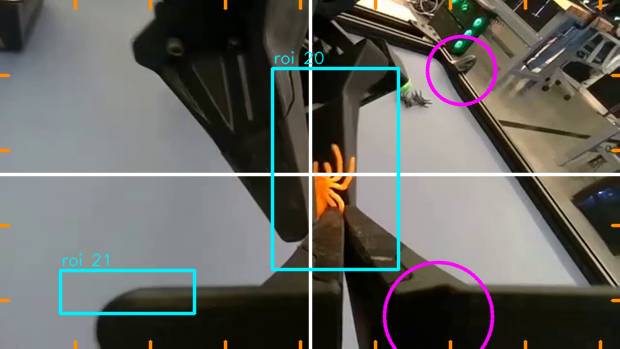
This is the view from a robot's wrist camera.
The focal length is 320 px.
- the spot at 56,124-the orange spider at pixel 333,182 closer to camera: The orange spider at pixel 333,182
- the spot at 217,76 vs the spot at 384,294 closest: The spot at 384,294
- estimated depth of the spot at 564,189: 98.6 inches
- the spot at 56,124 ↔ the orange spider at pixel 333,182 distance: 8.7 inches
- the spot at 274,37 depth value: 4.1 inches
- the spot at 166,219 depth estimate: 8.5 inches
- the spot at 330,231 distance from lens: 3.3 inches
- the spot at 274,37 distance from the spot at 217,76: 1.0 inches
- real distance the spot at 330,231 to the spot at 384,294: 1.0 inches
